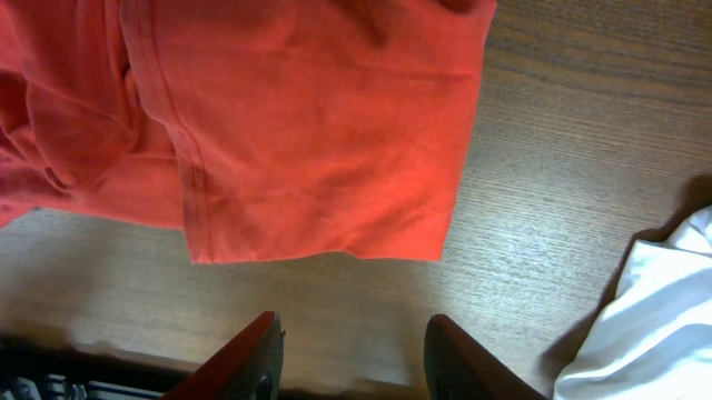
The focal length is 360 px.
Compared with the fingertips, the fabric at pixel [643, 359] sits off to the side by 213 mm right.
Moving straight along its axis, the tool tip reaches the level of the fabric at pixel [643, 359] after 120 mm.
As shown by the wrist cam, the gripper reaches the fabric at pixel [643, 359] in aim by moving down.
